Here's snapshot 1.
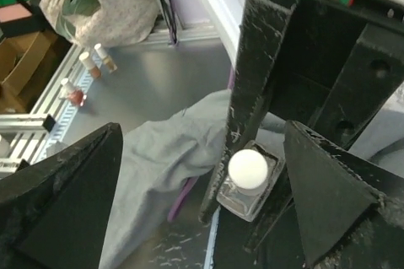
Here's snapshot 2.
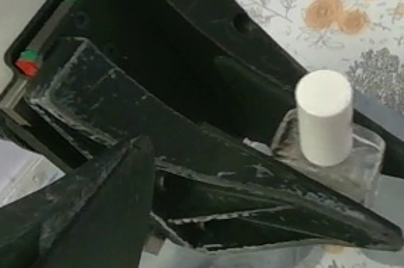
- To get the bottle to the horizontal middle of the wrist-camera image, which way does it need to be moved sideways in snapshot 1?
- right
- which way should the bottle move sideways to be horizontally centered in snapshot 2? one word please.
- left
